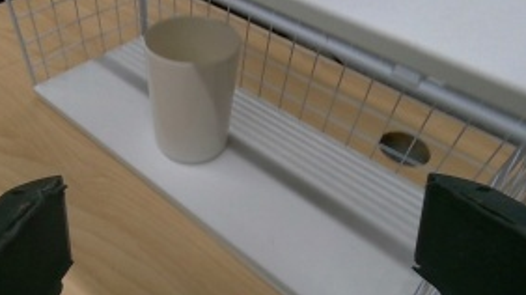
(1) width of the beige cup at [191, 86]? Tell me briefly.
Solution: 6.5 centimetres or so.
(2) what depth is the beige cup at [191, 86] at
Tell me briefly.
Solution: About 28.7 centimetres.
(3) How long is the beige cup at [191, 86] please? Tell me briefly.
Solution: Roughly 11.9 centimetres.
